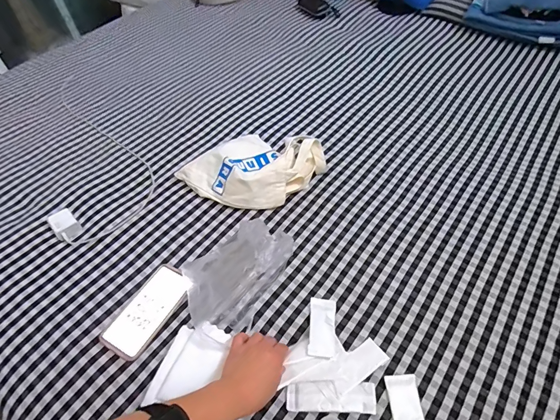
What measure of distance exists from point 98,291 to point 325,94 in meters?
0.790

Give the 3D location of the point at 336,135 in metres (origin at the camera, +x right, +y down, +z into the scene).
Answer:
(0.149, -0.196, 0.960)

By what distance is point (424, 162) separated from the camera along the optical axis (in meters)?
0.882

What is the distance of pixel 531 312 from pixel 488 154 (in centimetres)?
44.0

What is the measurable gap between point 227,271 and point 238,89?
674 mm

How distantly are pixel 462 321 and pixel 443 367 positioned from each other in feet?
0.294

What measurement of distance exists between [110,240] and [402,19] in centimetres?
125.4

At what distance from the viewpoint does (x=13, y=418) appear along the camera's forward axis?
56.0cm

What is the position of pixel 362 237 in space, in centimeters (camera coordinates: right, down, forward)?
(16.5, 5.4, 73.3)

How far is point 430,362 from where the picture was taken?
0.563 metres

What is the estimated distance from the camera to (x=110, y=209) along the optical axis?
0.804 meters

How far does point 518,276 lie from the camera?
0.666 meters

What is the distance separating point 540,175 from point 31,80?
1.479m

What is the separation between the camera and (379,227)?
0.751 m

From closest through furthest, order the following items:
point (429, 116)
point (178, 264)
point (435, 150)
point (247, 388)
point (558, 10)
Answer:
1. point (247, 388)
2. point (178, 264)
3. point (435, 150)
4. point (429, 116)
5. point (558, 10)

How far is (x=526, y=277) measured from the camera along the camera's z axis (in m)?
0.664

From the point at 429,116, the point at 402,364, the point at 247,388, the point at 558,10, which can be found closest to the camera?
the point at 247,388

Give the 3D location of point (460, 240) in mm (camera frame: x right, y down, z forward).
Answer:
(360, 61, 724)

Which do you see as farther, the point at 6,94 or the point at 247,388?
the point at 6,94

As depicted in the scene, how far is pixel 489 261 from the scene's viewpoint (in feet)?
2.253

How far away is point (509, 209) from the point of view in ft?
2.543

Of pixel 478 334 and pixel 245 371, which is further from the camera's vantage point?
pixel 478 334

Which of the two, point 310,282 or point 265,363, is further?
point 310,282
